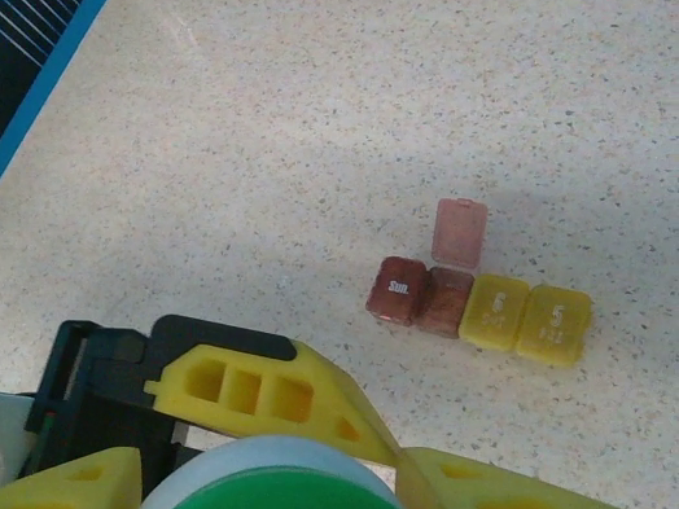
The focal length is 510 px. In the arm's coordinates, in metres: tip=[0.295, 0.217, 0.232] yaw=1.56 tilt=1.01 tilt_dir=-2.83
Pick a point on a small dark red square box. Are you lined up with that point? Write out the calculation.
Small dark red square box: pixel (398, 288)
Spot straight below the gripper: (273, 474)
Gap right in the picture ≈ -0.009 m, after correcting for the viewing angle (in raw pixels, the point is right of the landing spot)
Gap up in the picture ≈ 0.127 m
Picture right, in the arm's axes = (cos(yaw), sin(yaw)) = (cos(1.56), sin(1.56)) = (0.011, 1.000)
Picture up, in the arm's axes = (-sin(yaw), cos(yaw)) = (-1.000, 0.011)
Move = gap right × picture right + gap up × picture up = -0.009 × (0.011, 1.000) + 0.127 × (-1.000, 0.011) = (-0.127, -0.008) m
Goal = tip + move = (0.295, 0.217) + (-0.127, -0.008) = (0.168, 0.209) m
Distance to move = √((-0.127)² + (-0.008)²) = 0.127 m
Lined up (within 0.02 m)? 0.127 ≥ 0.02, so no
